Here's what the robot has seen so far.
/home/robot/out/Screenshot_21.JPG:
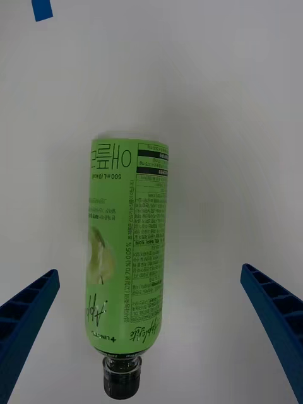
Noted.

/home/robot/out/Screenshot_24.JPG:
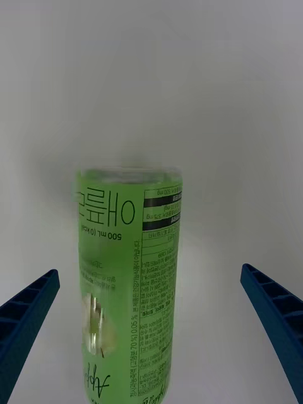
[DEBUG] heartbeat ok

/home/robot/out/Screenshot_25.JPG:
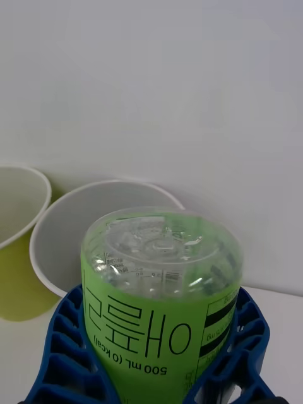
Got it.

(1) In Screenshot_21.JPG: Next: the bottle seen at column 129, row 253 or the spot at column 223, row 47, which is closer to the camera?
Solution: The closer one is the bottle seen at column 129, row 253.
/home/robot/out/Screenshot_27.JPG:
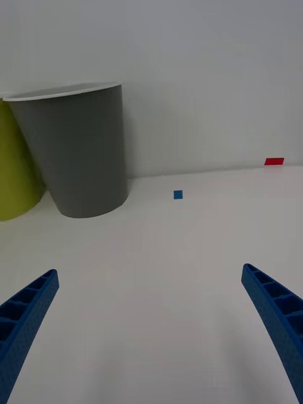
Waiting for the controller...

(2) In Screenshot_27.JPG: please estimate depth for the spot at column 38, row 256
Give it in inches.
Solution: 15.9 inches from the camera.
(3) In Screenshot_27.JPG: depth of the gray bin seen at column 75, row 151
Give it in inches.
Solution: About 16.3 inches from the camera.
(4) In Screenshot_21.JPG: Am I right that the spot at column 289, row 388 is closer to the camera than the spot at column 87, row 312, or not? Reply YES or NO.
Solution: NO
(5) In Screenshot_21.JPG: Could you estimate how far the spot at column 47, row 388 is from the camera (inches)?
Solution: It's about 9.5 inches away.
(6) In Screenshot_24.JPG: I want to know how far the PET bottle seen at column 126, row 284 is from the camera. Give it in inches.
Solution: It's 5.2 inches away.
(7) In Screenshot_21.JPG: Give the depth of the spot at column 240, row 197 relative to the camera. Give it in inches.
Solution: I'd estimate 9.0 inches.
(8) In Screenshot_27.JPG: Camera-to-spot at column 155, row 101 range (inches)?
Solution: 21.3 inches or so.
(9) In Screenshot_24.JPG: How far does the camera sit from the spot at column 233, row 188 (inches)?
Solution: I'd estimate 7.2 inches.
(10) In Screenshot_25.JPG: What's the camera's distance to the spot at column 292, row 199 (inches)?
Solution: The camera is 13.7 inches from the spot at column 292, row 199.
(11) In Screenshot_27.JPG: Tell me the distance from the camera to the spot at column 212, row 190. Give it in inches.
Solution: About 21.1 inches from the camera.
